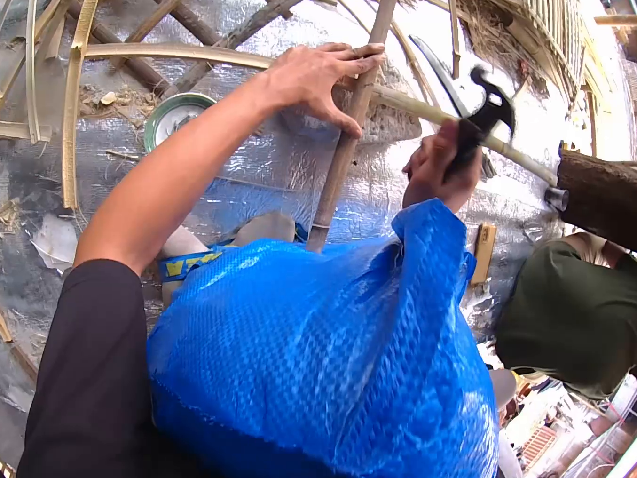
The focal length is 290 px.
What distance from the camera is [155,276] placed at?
0.43 m

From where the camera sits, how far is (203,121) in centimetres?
25.2

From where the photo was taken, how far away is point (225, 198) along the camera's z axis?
0.44 meters

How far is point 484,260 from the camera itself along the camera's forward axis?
67.8cm

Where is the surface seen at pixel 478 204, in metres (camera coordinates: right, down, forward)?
(0.398, -0.081, 0.632)

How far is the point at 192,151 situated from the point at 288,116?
21.7 cm

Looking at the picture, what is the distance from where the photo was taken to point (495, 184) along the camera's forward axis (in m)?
0.64

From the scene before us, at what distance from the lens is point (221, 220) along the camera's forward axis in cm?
44.9

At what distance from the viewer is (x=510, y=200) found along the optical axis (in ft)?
2.21

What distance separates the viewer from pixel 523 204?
0.70m

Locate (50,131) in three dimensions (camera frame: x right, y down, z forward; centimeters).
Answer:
(-39.7, -16.4, 26.9)

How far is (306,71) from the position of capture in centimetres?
30.6

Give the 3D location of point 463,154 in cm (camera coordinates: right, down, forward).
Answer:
(13.9, -7.8, 24.1)
